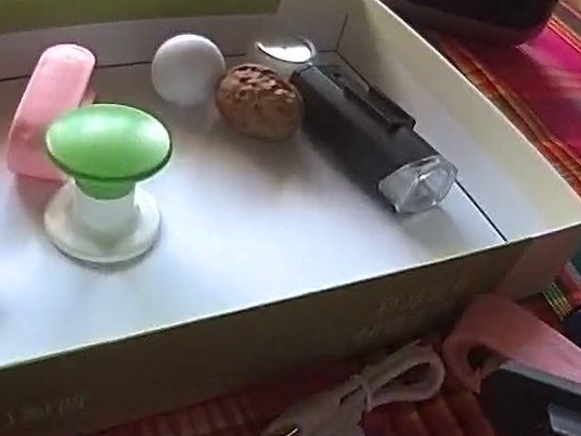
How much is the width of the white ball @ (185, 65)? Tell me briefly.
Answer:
24 mm, roughly.
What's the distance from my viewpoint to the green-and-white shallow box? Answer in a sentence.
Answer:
Its depth is about 193 mm.
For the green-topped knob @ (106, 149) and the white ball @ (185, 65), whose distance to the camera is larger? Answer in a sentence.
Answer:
The farther one is the white ball.
